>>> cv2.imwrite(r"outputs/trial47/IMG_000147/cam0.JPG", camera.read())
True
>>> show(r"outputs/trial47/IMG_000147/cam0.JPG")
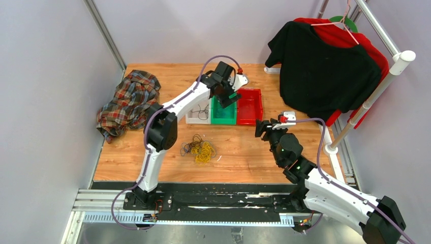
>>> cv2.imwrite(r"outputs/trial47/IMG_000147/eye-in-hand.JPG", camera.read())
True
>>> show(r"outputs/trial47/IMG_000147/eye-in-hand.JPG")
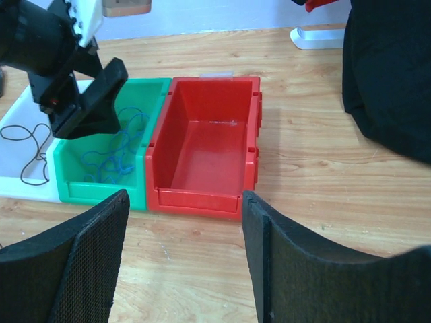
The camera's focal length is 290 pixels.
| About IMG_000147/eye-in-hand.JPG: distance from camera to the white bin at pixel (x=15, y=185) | 37 cm |
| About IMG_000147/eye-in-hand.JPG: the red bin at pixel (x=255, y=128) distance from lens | 33 cm |
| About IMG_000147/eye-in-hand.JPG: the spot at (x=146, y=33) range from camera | 63 cm |
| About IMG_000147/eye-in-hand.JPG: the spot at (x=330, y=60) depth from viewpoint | 50 cm |
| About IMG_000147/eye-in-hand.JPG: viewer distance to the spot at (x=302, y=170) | 38 cm |
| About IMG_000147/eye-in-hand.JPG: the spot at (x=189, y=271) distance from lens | 32 cm |
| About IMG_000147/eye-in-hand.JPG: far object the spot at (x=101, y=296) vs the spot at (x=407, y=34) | the spot at (x=407, y=34) |
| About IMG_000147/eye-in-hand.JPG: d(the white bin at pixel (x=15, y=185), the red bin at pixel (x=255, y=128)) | 32 cm |
